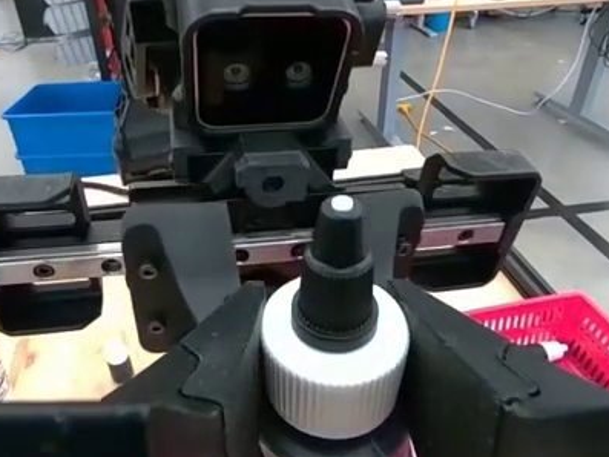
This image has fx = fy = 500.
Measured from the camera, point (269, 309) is 0.091m away.
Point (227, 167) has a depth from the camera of 0.157m.
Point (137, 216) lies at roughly 0.132m from the camera.
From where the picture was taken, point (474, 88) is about 3.376m away.
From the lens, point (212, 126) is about 0.159m away.
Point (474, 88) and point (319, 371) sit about 3.617m from each other.
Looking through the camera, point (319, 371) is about 0.081m away.
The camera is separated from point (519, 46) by 4.125m.
